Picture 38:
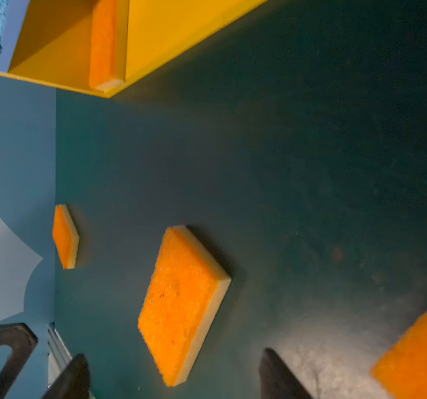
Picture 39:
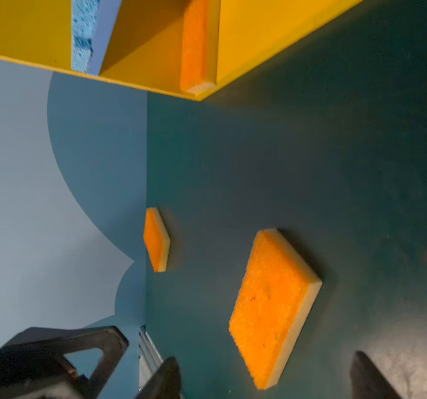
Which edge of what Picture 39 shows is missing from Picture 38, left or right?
Left
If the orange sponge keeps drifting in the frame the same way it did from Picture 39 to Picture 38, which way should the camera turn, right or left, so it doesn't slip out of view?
Left
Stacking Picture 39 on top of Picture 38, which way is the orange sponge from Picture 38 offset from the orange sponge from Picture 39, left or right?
Left
